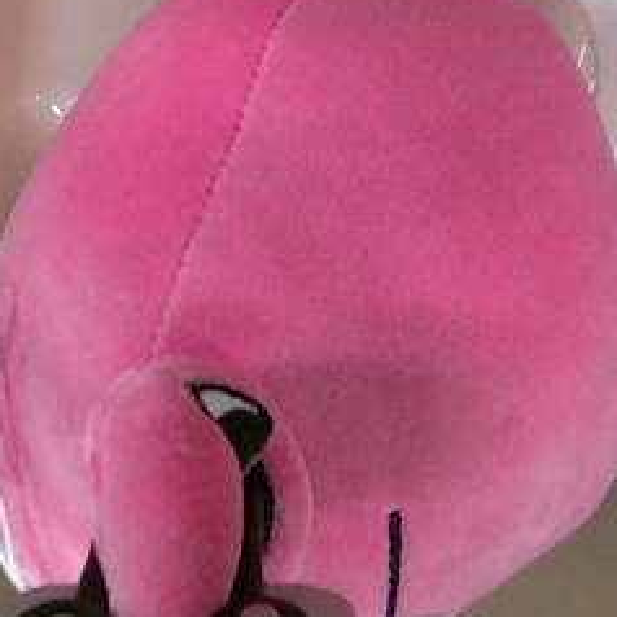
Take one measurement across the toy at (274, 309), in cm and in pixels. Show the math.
True size ≈ 11.7 cm
Opposite edges: (111, 61), (467, 602)
Apparent size = √((467 - 111)² + (602 - 61)²) = 648 px
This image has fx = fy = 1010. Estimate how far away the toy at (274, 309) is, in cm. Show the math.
Distance = focal length × true size / apparent size = 1010 × 11.7 / 648 = 18.2 cm
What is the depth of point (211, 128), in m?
0.177
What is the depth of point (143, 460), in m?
0.124
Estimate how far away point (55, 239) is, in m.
0.174
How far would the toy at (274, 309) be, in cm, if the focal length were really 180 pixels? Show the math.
Distance = focal length × true size / apparent size = 180 × 11.7 / 648 = 3.2 cm
